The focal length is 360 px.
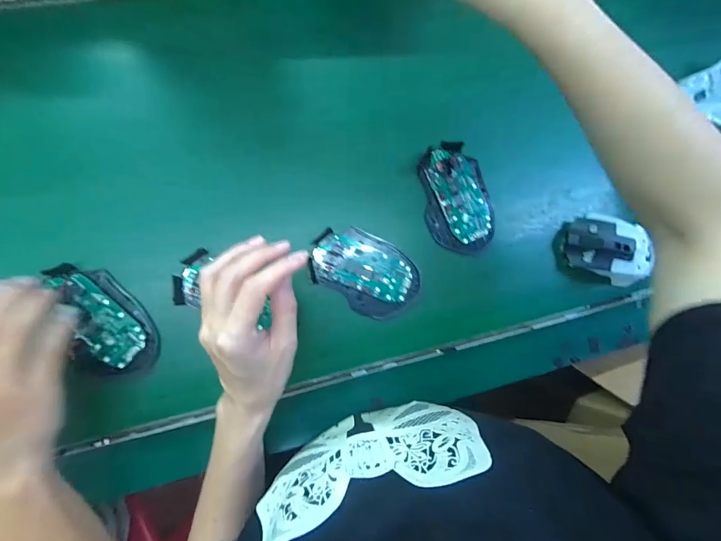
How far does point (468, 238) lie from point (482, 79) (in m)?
0.231

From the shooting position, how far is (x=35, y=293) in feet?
0.894

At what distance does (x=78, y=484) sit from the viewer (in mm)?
295

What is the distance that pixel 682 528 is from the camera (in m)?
0.178

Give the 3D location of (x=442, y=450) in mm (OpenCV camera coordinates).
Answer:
(56, 124, 250)

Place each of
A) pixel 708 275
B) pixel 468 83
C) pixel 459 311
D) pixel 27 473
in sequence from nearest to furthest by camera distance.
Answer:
pixel 708 275, pixel 27 473, pixel 468 83, pixel 459 311

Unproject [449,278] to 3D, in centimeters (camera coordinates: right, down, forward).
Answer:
(13.1, 1.1, 53.8)

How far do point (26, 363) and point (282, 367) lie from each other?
0.176m

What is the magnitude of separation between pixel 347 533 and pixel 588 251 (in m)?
0.354

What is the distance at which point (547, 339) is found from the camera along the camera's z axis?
0.417 metres

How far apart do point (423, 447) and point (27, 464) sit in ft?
0.906

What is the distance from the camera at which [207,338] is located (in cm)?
24.8

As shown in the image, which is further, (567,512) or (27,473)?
(27,473)

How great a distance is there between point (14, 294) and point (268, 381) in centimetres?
19.2

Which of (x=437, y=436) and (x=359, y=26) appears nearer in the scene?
(x=437, y=436)

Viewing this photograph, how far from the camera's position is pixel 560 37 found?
0.698 ft

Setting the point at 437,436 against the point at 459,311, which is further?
the point at 459,311

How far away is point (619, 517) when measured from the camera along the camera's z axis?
0.192 metres

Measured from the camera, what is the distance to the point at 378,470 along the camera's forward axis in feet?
0.844

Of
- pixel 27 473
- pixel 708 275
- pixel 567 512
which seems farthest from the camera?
pixel 27 473

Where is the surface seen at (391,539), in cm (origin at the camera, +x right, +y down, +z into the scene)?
(1.8, 15.7, 21.2)

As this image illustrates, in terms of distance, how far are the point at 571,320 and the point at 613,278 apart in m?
0.070

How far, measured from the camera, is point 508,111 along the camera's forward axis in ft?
1.509
